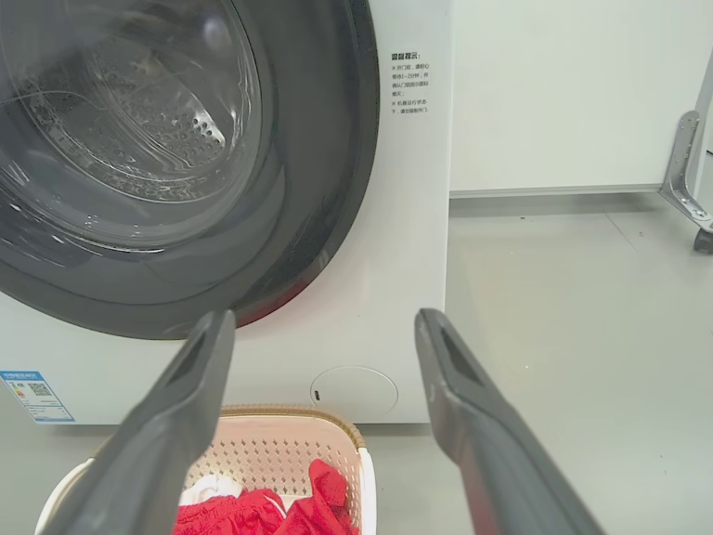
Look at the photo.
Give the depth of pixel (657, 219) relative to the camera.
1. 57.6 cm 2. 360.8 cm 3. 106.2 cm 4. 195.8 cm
3.
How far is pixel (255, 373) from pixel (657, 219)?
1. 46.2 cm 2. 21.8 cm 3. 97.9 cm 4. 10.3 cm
3.
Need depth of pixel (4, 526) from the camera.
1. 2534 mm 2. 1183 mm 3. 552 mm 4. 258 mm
3.
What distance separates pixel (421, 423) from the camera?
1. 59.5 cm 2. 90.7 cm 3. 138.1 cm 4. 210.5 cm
1.
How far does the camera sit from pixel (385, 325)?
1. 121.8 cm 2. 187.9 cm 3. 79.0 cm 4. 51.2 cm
4.
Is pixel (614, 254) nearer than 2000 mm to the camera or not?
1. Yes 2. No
1.
